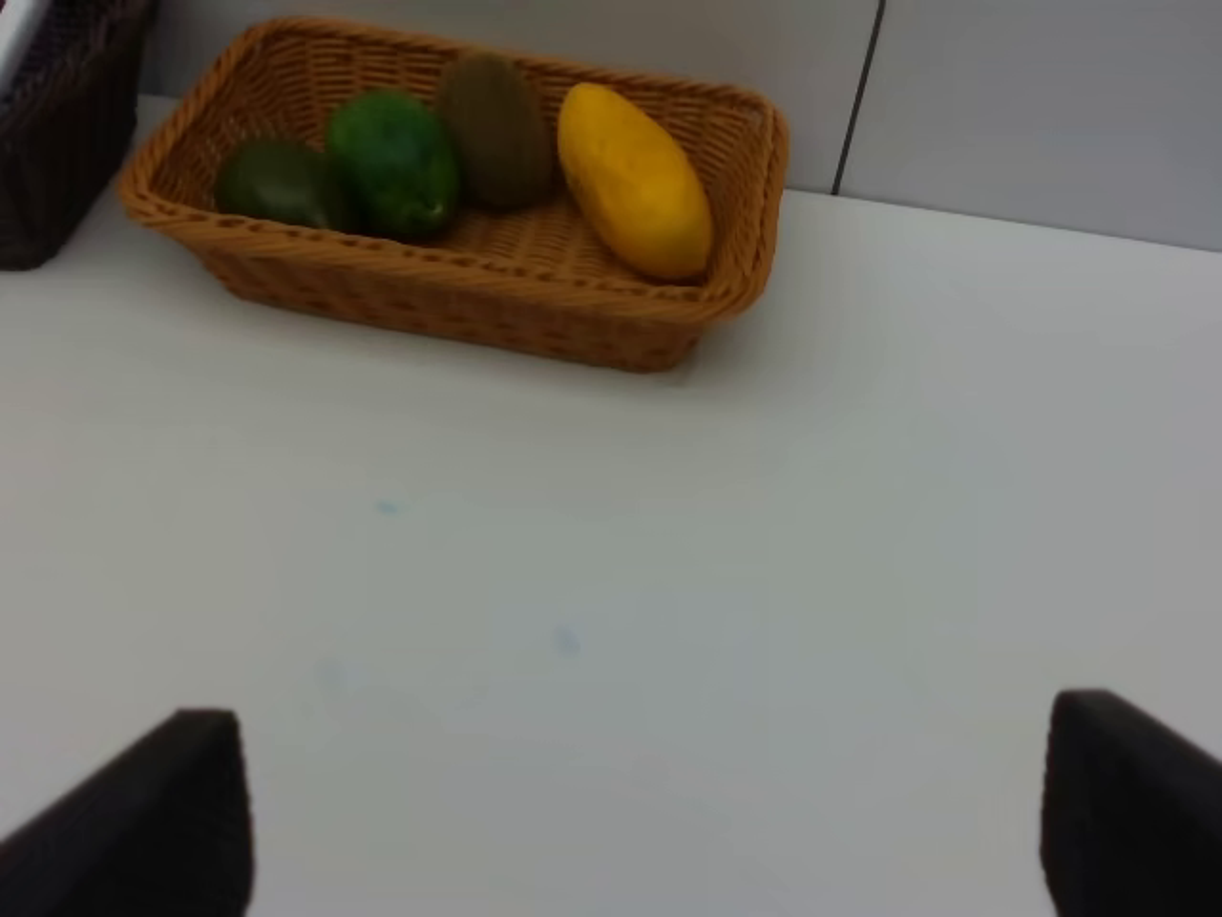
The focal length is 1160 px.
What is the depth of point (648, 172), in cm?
56.9
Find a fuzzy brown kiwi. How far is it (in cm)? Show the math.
Position in the image: (489, 109)
Edge pixels: (468, 53), (525, 206)
Span in the image = sqrt((525 - 468)^2 + (206 - 53)^2) = 163 px
Real span ≈ 8.3 cm
Distance = focal length * real span / span in the image = 1160 * 8.3 / 163 = 59.1 cm
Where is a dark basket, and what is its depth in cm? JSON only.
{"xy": [69, 106], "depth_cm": 55.1}
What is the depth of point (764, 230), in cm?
55.3
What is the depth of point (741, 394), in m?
0.56
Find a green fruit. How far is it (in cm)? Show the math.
Position in the image: (388, 144)
Edge pixels: (358, 95), (438, 230)
Span in the image = sqrt((438 - 358)^2 + (230 - 95)^2) = 157 px
Real span ≈ 7.7 cm
Distance = focal length * real span / span in the image = 1160 * 7.7 / 157 = 56.9 cm
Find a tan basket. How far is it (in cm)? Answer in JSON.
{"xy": [527, 281], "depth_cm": 50.4}
